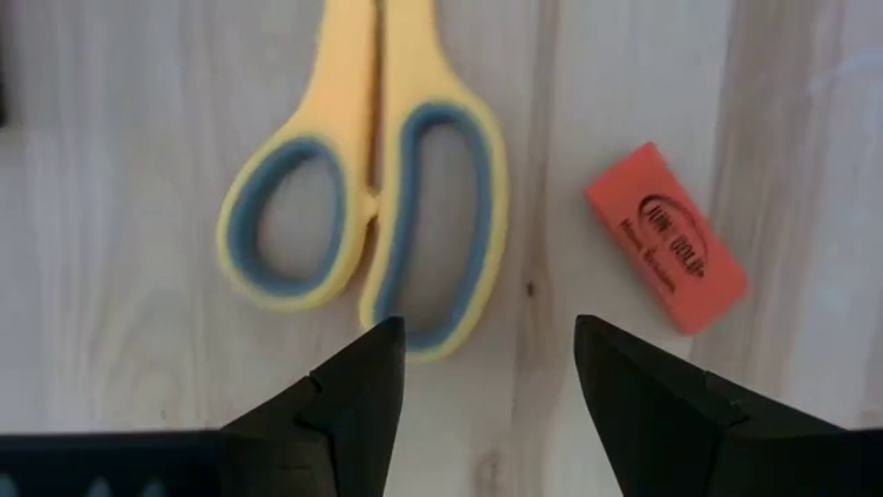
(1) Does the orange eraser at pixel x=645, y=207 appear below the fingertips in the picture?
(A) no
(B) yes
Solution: (A) no
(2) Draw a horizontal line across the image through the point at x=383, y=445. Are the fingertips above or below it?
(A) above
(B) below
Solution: (A) above
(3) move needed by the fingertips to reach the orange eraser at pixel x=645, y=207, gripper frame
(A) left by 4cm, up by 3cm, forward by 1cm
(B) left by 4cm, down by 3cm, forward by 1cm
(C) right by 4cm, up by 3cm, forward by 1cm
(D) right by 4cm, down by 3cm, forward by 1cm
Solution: (C) right by 4cm, up by 3cm, forward by 1cm
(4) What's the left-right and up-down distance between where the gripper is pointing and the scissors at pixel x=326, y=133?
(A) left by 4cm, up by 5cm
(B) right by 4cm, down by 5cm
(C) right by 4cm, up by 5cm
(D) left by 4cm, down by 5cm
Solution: (A) left by 4cm, up by 5cm
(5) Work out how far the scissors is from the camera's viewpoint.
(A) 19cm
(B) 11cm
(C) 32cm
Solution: (B) 11cm
